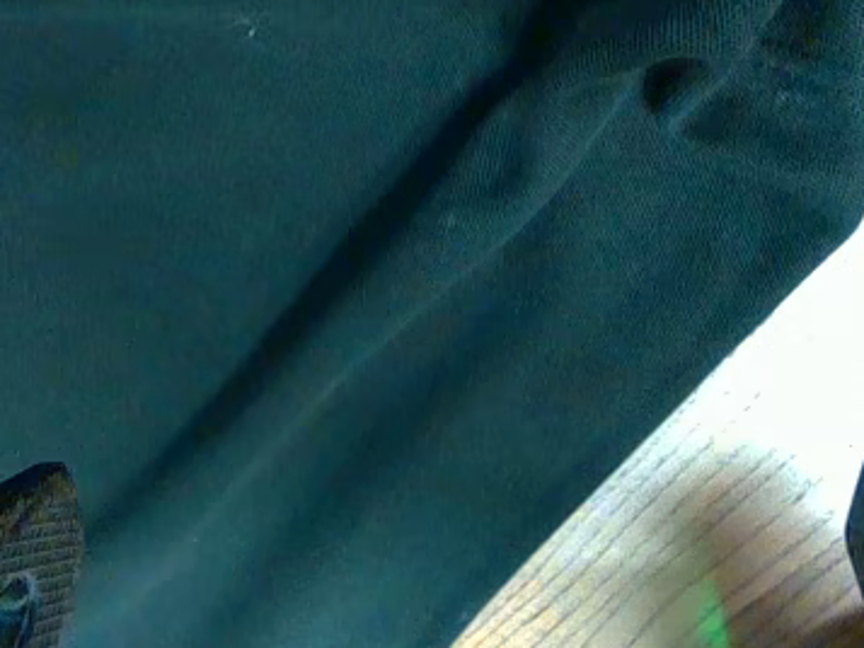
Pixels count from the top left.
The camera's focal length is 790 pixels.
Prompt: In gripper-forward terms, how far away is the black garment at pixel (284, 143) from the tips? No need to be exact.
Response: About 0.10 meters.

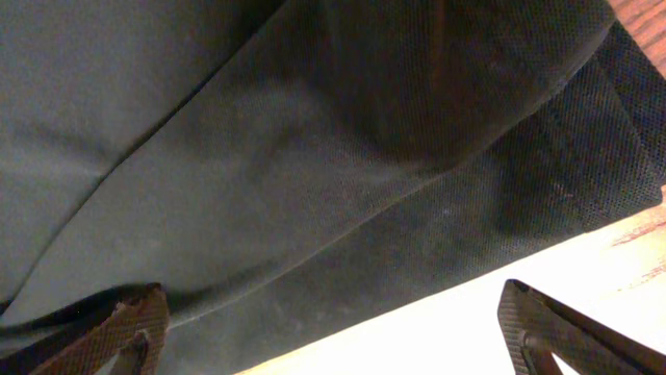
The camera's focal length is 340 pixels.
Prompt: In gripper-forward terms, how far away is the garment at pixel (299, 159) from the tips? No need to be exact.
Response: About 0.06 meters.

